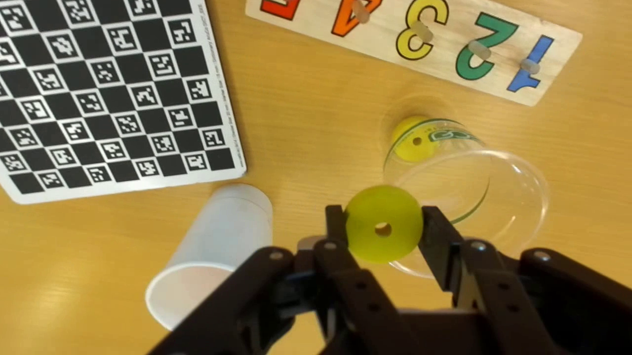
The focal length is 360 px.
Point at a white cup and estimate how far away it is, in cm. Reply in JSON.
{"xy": [232, 227], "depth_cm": 26.4}
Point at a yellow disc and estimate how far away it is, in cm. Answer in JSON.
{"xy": [382, 204], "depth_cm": 15.8}
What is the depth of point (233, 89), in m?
0.271
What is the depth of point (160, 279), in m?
0.239
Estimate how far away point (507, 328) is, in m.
0.080
